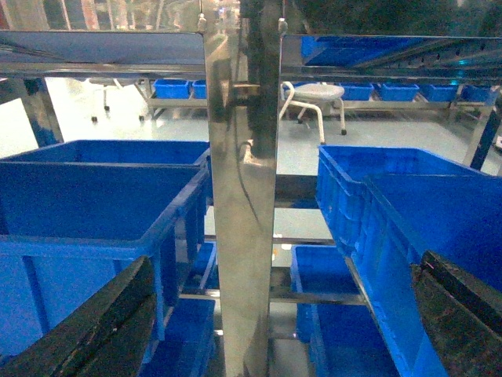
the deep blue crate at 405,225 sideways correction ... 179 millimetres right
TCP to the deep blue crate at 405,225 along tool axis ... 248 millimetres
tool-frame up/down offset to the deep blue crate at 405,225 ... 166 millimetres down
